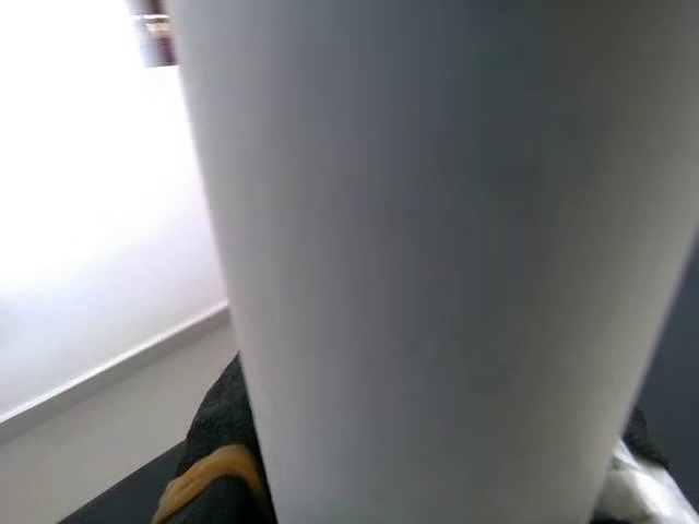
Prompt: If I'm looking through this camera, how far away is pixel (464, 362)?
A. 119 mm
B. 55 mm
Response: B.

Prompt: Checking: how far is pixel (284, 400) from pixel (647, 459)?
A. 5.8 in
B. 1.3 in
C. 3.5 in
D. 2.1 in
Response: D.

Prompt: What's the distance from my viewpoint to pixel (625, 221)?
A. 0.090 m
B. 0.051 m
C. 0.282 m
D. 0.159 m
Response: B.

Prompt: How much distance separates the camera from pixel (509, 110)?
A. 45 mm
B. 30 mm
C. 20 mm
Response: A.

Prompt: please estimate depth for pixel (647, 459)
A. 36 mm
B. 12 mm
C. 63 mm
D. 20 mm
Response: C.

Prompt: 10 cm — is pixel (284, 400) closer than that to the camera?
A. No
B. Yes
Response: B.

